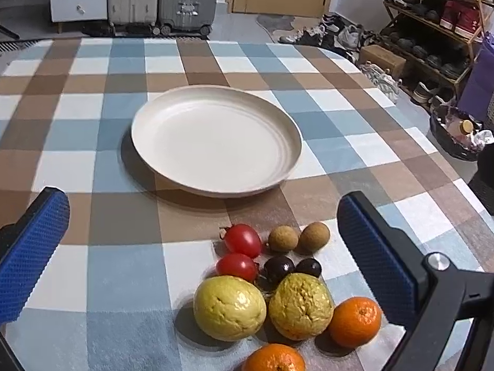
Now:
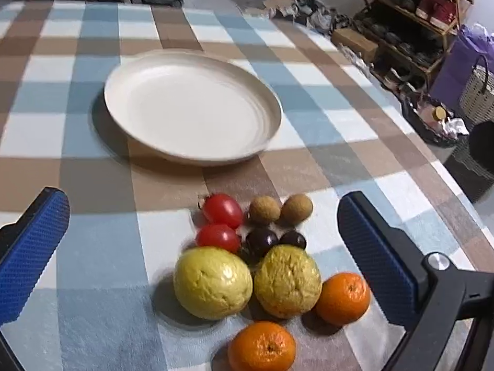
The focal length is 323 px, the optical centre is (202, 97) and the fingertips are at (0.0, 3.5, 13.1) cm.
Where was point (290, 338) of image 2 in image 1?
[300, 359]
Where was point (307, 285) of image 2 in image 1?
[317, 310]
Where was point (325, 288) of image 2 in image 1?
[337, 312]
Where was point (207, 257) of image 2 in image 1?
[222, 285]
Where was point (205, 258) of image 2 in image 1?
[221, 285]
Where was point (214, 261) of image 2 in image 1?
[229, 288]
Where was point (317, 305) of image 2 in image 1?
[329, 329]
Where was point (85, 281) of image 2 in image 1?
[113, 305]
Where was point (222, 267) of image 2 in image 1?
[236, 294]
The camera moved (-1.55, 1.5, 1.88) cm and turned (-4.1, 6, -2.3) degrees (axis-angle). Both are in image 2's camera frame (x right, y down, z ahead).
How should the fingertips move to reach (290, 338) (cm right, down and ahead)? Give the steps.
In image 1: (300, 359)
Lens distortion: too large to triangulate
Depth: about 16.5 cm
Right of the camera: about 5.9 cm
Down from the camera: about 16.2 cm
Offset = (right, down, depth) - fingertips = (5.9, 16.2, 16.5) - (0.0, 3.5, 13.1) = (5.9, 12.7, 3.4) cm
Is that point where the fingertips would close? no
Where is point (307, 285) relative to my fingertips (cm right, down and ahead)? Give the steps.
In image 1: (317, 310)
Lens distortion: too large to triangulate
Depth: about 18.9 cm
Right of the camera: about 7.3 cm
Down from the camera: about 13.2 cm
Offset = (right, down, depth) - fingertips = (7.3, 13.2, 18.9) - (0.0, 3.5, 13.1) = (7.3, 9.7, 5.8) cm
Is that point where the fingertips would close? no
